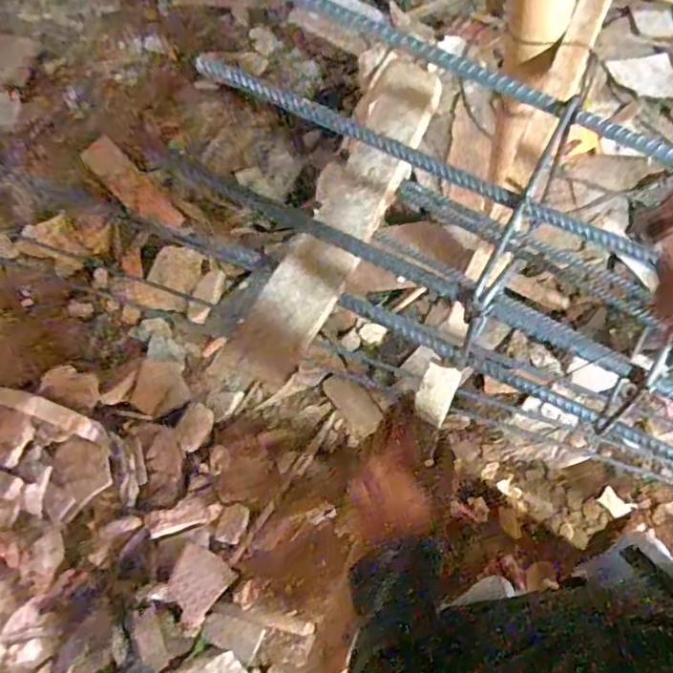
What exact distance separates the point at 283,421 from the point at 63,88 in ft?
4.077

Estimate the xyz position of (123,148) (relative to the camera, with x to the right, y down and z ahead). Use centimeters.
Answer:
(-57.9, -50.9, 189.6)

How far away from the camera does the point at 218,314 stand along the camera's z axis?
1653mm

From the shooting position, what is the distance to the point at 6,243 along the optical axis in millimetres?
1805

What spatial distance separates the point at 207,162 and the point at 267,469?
0.901 metres

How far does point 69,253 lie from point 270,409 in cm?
71.7

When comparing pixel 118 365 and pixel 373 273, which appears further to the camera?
pixel 118 365

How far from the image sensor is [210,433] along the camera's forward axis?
1.543 m

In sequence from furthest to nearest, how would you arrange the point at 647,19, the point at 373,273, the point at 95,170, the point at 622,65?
the point at 95,170 → the point at 647,19 → the point at 622,65 → the point at 373,273

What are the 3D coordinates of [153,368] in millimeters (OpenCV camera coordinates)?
(-463, 102, 1641)

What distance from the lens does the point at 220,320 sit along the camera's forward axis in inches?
64.61

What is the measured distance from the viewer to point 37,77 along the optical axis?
79.91 inches

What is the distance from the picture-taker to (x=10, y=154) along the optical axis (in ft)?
6.309

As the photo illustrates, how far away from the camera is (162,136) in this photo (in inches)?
74.38

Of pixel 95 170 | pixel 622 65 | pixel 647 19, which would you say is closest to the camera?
pixel 622 65

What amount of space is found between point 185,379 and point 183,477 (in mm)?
259

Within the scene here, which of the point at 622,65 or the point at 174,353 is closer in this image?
the point at 622,65

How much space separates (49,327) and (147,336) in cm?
24.0

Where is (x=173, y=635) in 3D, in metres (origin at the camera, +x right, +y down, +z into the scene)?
(-0.370, 0.698, 1.339)

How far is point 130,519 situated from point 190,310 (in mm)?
559

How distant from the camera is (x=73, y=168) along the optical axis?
1.888 metres

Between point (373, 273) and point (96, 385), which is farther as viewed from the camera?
point (96, 385)

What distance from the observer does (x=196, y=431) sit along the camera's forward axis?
1.557 m
